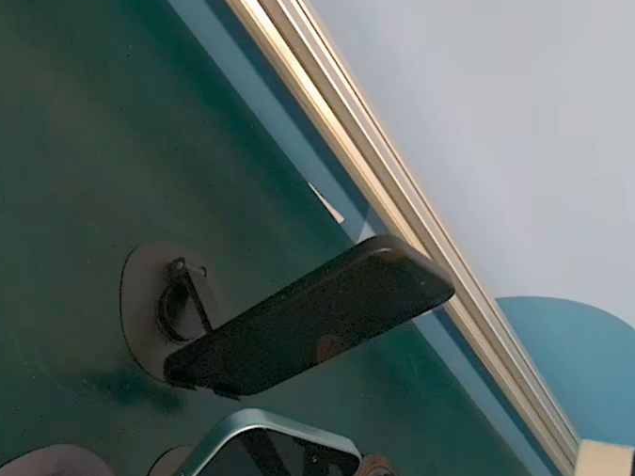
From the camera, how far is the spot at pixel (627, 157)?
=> 18.7 inches
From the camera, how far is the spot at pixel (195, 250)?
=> 16.0 inches
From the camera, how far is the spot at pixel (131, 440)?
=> 12.9 inches
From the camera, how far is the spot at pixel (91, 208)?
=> 13.8 inches
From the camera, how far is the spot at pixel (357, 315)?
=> 11.9 inches
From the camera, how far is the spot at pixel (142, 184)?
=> 15.1 inches
